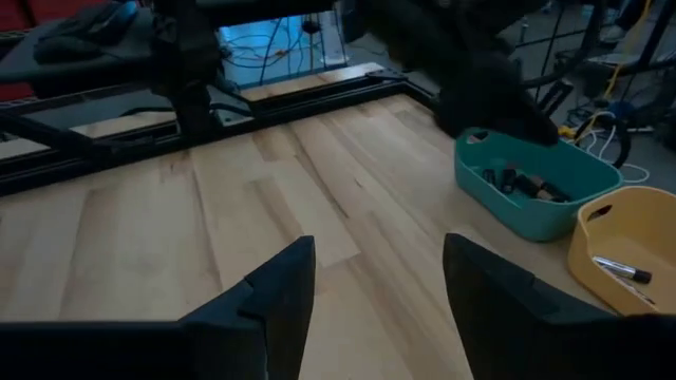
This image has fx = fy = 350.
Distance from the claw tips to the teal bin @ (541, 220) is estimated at 0.268m.
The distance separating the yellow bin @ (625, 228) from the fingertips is 0.335m.
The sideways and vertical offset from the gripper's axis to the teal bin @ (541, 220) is 0.173m to the right and 0.079m down.
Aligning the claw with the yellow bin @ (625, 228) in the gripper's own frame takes 0.258m to the right and 0.090m down.
